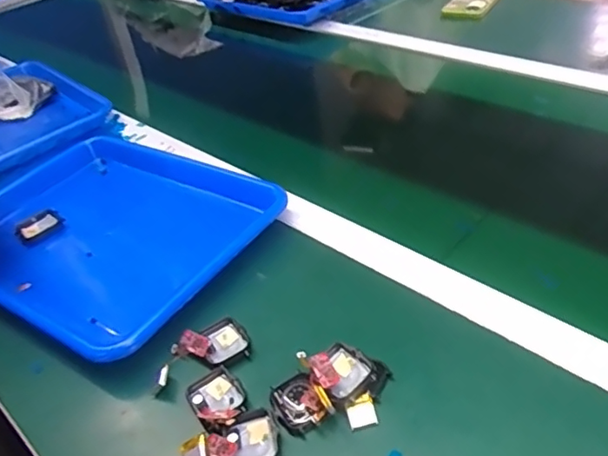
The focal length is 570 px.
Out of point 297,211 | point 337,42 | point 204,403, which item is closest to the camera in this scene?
point 204,403

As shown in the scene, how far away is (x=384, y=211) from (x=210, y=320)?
344 millimetres

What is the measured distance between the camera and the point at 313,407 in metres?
0.412

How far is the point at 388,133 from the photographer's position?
150.0 cm

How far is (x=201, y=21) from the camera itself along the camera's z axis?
1349 millimetres

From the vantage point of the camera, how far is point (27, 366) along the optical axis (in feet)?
1.625

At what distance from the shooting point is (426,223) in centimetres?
72.5

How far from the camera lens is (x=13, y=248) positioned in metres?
0.623

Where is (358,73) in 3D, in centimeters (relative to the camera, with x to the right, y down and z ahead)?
(14.2, -40.1, 146.4)

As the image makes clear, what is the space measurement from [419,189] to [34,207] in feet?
1.543

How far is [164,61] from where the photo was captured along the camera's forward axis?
167.5 centimetres

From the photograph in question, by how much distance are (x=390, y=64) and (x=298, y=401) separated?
1044 mm

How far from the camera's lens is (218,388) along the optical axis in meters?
0.449

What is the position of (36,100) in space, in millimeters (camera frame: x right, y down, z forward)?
(-419, -201, 918)

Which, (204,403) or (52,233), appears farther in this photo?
(52,233)

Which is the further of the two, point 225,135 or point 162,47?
point 162,47

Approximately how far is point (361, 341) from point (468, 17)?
2.405 feet

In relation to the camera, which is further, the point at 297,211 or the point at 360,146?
the point at 360,146

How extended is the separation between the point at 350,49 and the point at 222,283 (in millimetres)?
1012

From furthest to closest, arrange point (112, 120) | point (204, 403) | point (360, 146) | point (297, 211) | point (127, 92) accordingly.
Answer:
point (360, 146)
point (127, 92)
point (112, 120)
point (297, 211)
point (204, 403)

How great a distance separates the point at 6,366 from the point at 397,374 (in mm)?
327

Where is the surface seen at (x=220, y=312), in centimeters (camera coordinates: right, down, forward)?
(-7.4, 7.5, 51.3)

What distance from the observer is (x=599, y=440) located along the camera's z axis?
0.360 m
